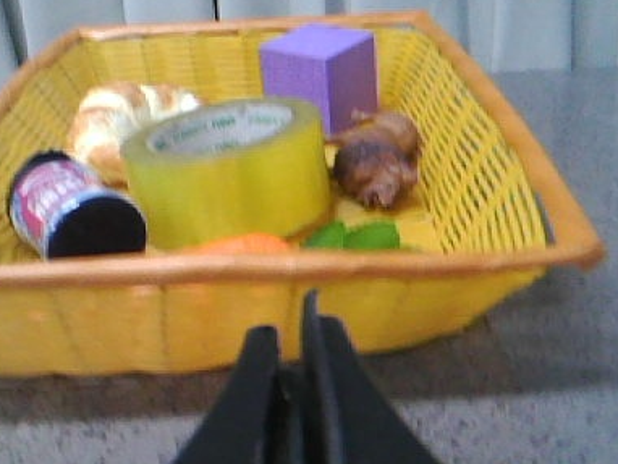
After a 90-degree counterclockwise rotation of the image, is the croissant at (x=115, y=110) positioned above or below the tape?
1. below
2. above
1

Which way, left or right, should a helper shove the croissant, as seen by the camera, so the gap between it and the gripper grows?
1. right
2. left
2

